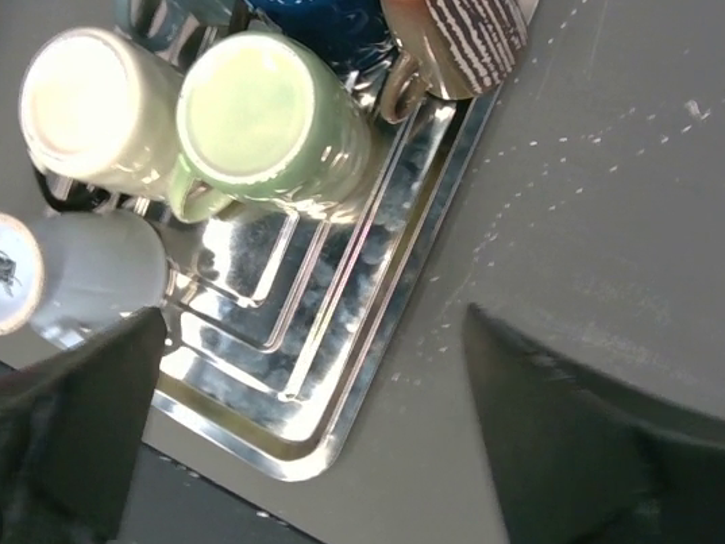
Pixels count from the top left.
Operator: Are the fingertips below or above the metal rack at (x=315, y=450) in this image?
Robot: Above.
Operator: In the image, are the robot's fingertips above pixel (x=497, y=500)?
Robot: Yes.
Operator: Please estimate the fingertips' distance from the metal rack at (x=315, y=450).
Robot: Approximately 20.2 centimeters.
